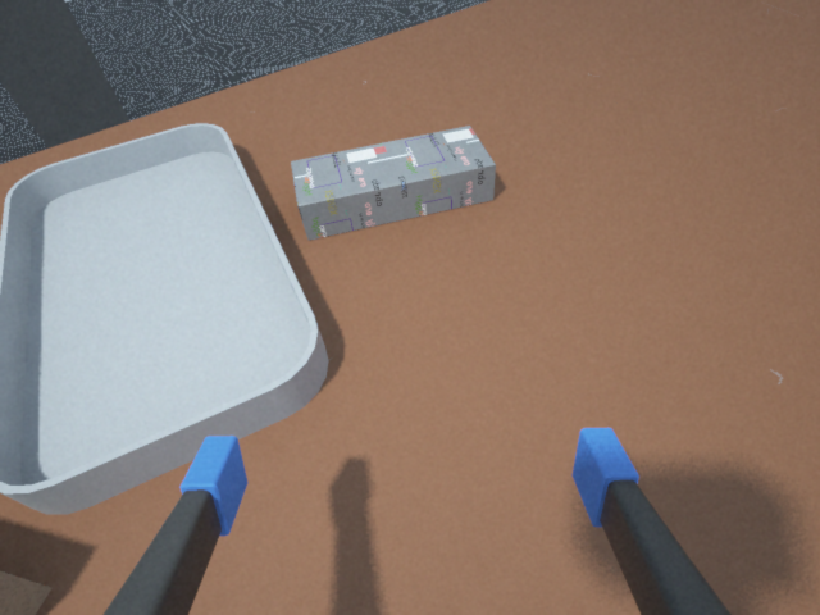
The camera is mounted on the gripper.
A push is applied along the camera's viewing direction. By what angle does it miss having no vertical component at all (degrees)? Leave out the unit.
50
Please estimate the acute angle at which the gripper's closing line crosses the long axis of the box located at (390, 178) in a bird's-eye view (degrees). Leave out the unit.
13
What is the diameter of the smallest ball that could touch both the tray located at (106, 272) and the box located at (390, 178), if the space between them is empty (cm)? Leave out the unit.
1.7
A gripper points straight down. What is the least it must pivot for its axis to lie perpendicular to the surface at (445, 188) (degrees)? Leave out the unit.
90
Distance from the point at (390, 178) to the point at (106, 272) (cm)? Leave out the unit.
16.4
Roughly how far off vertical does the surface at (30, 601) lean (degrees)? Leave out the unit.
0
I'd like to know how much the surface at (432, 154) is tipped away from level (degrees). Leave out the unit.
0
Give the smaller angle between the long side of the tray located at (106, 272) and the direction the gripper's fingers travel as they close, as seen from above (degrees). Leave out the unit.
65
